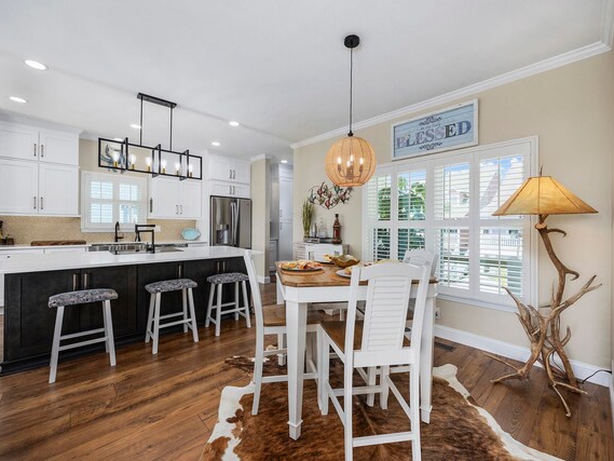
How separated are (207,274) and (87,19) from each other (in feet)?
8.68

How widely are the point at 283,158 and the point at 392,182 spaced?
3.11 metres

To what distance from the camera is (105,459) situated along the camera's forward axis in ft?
5.05

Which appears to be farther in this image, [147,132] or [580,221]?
[147,132]

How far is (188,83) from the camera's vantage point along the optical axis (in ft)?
9.93

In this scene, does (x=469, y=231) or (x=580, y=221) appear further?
(x=469, y=231)

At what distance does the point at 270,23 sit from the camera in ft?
7.00

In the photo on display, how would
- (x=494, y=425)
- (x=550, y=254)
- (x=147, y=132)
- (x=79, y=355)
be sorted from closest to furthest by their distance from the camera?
1. (x=494, y=425)
2. (x=550, y=254)
3. (x=79, y=355)
4. (x=147, y=132)

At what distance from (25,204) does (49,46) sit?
9.03 feet

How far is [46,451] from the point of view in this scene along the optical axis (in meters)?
1.58

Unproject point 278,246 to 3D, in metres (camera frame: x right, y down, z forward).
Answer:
(-0.66, 0.37, 6.84)

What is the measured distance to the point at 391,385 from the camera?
1.82 m

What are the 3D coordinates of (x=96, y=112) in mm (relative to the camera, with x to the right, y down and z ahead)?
(-2734, -1530, 3786)

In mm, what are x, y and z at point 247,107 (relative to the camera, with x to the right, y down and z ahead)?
(-738, -1528, 3628)

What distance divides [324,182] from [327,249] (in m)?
1.14

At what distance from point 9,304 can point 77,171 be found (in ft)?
9.22

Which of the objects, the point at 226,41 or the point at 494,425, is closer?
the point at 494,425

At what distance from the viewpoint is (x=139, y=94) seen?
3215mm

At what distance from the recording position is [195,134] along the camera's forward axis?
4.68 m

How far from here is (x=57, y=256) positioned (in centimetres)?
302

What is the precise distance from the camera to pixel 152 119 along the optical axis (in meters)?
3.99

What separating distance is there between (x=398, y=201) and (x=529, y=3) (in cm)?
210

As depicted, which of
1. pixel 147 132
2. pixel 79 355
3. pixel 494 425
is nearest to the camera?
pixel 494 425
